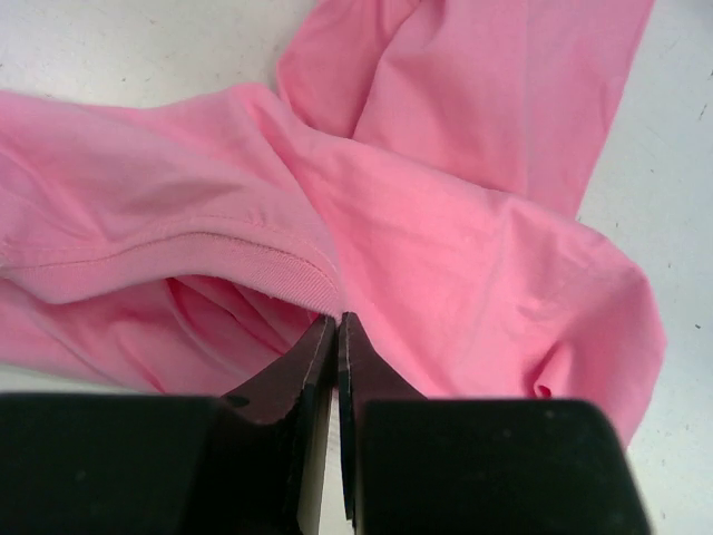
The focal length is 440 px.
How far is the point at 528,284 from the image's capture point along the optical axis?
22.6 cm

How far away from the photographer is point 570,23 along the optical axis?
0.935ft

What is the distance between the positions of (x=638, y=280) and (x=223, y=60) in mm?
251

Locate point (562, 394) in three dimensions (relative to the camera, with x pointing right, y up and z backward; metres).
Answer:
(0.117, -0.068, -0.247)

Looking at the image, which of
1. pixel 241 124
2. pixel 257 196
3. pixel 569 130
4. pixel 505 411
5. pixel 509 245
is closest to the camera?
pixel 505 411

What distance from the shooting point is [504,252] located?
213mm

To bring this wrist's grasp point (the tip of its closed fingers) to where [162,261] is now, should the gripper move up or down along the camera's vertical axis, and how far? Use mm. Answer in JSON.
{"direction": "up", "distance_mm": 22}

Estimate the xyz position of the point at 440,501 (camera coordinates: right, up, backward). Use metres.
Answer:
(0.006, -0.016, -0.030)

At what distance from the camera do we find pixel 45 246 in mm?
184

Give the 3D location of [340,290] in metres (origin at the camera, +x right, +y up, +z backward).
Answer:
(-0.006, -0.006, -0.152)

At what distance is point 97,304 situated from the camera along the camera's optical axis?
207mm

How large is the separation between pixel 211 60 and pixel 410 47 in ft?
0.35

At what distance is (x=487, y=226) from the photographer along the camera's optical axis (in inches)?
8.03

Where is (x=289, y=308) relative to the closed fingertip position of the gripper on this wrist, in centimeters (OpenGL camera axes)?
(-2.6, 0.0, -6.0)

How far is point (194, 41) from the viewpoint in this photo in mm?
234

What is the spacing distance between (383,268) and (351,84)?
112mm

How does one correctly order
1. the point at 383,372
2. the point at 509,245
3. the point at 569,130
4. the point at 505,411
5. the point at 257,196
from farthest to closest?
1. the point at 569,130
2. the point at 509,245
3. the point at 257,196
4. the point at 383,372
5. the point at 505,411

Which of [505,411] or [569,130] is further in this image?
[569,130]

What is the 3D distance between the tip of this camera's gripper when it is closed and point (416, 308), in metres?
0.06

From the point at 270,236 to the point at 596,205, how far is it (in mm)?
241

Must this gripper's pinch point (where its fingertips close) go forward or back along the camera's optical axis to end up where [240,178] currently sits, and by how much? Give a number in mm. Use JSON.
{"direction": "forward", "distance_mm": 19}

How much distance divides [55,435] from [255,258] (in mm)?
124

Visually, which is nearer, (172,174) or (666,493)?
(172,174)

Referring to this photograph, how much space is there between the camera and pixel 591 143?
0.944 feet

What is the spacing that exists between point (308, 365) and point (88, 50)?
0.23 meters

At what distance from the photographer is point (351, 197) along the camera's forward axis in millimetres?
192
